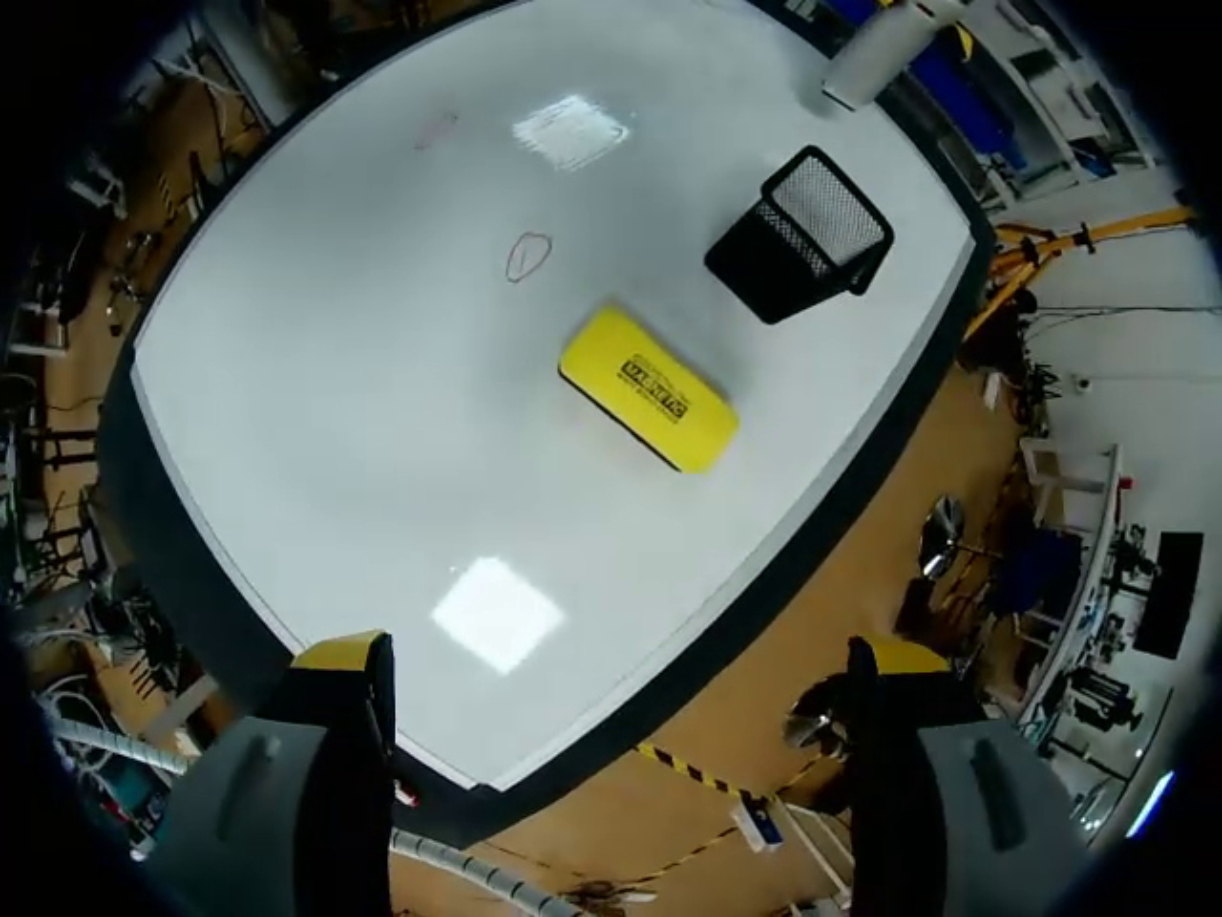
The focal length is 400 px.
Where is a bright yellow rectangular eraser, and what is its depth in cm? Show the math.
Location: (613, 362)
Edges: (581, 332), (719, 455)
Size in the image = √((719 - 581)² + (455 - 332)²) = 185 px
True size ≈ 11.0 cm
Distance from the camera = focal length × true size / size in the image = 400 × 11.0 / 185 = 23.8 cm
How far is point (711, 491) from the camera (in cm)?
27.0
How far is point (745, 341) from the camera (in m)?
0.27
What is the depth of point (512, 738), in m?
0.26
